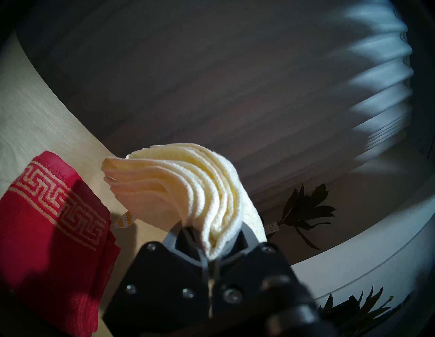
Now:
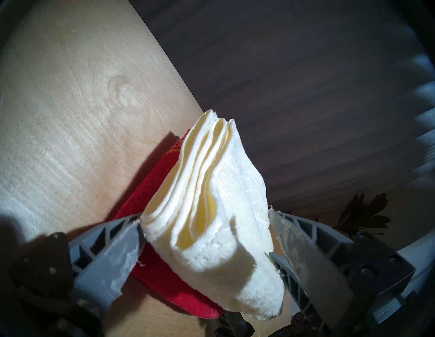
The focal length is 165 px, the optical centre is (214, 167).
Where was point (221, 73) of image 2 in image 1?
[139, 81]
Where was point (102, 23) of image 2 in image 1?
out of view
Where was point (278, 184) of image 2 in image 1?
hidden
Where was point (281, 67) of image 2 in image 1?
[201, 72]
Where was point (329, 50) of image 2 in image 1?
[249, 51]
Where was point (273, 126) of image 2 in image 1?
[203, 132]
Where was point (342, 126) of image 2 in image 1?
[270, 126]
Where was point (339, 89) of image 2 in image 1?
[263, 90]
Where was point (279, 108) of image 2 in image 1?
[205, 113]
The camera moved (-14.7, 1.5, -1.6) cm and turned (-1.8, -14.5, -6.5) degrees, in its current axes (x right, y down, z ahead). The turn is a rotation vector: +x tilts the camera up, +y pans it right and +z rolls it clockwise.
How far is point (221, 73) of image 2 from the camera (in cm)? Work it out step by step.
Match in image 1: (139, 81)
Lens distortion: too large to triangulate
Depth ≈ 80.7 cm
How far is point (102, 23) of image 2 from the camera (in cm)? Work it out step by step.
Match in image 1: out of view, so can't triangulate
Depth ≈ 17.2 cm
